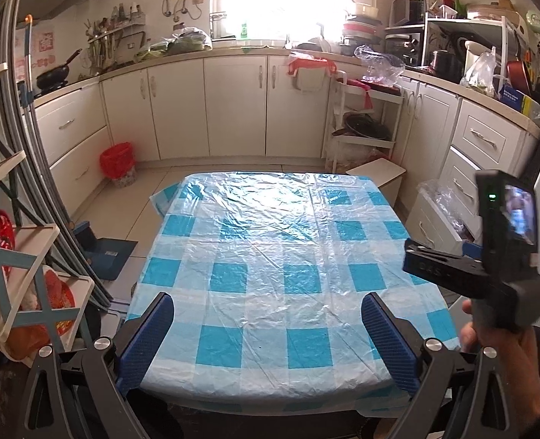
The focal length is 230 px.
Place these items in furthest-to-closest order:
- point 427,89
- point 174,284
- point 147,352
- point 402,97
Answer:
1. point 402,97
2. point 427,89
3. point 174,284
4. point 147,352

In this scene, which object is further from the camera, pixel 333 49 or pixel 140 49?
pixel 333 49

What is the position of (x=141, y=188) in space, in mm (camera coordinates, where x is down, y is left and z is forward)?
(-206, 811, 1319)

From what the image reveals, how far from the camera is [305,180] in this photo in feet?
1.86

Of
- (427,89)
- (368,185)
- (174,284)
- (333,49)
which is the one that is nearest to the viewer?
(174,284)

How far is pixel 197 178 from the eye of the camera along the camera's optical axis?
1.824 feet

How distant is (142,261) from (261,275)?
757 millimetres

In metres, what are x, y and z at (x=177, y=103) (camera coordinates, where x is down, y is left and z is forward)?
(-0.718, 0.562, 1.229)

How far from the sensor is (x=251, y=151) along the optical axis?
1.47 m

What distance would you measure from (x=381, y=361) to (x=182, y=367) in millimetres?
245

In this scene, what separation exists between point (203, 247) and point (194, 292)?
0.09 metres

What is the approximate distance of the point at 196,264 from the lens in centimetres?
35.7

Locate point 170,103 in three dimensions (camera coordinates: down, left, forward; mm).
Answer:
(-721, 607, 1225)

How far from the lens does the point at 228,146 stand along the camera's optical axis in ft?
4.72

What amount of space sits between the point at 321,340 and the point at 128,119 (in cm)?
161.9

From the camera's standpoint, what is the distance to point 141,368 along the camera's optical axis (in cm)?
7.0

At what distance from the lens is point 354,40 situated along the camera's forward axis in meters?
1.25

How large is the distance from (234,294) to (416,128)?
1153mm

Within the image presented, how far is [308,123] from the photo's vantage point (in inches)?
52.60

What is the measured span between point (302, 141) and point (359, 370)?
54.03 inches

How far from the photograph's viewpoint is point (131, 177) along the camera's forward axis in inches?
52.91

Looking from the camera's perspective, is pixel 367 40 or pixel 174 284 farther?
pixel 367 40

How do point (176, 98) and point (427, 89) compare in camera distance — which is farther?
point (176, 98)
